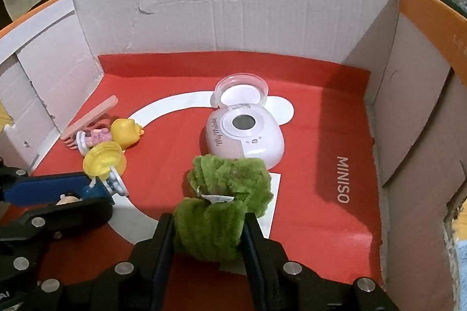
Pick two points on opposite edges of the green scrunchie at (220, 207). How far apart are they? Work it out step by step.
Actual size ~ 5.2 cm
Edges: (203, 261), (240, 157)
Apparent size = sqrt((240 - 203)**2 + (261 - 157)**2) = 110 px
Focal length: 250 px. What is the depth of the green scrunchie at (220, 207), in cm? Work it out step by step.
Depth = focal length * actual size / apparent size = 250 * 5.2 / 110 = 11.8 cm
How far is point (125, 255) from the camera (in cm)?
12.5
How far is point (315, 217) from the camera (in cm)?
12.4
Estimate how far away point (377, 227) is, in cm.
11.1
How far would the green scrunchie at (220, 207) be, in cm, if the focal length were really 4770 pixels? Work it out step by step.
Depth = focal length * actual size / apparent size = 4770 * 5.2 / 110 = 225.5 cm
